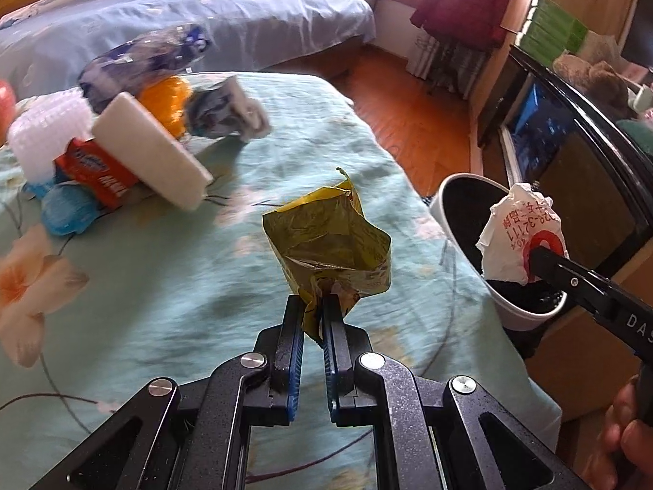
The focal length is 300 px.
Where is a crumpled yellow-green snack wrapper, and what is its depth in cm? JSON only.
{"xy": [331, 244], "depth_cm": 10.8}
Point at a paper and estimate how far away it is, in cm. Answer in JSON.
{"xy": [520, 229], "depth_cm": 15.4}
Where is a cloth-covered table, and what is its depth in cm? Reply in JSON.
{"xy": [178, 288], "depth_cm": 15.4}
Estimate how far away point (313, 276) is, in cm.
10.7
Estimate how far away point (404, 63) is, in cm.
222.4
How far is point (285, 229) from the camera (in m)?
0.108
